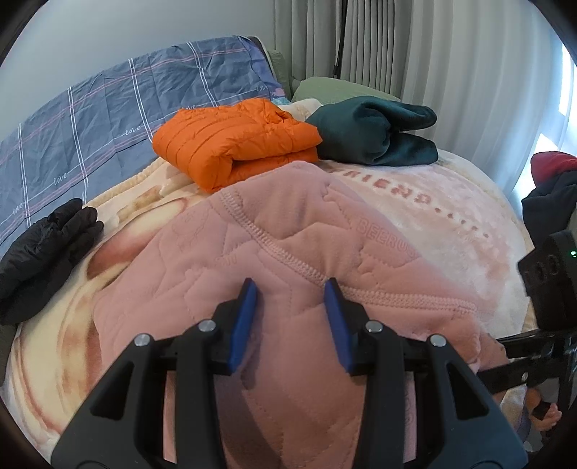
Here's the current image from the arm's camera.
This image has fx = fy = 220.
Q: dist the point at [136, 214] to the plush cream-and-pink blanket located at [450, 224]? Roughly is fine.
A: 56 cm
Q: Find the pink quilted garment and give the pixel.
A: [273, 252]
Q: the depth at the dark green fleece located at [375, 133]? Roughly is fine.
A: 33 cm
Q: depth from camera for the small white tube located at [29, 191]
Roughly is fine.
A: not in frame
